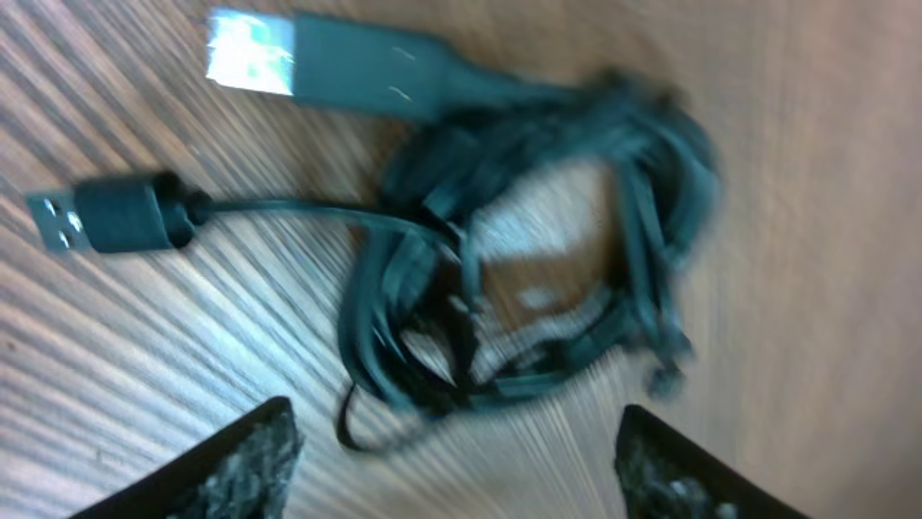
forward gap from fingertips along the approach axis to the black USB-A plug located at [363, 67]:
2.3 cm
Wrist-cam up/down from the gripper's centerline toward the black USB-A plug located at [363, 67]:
Up
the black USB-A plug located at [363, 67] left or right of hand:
Left
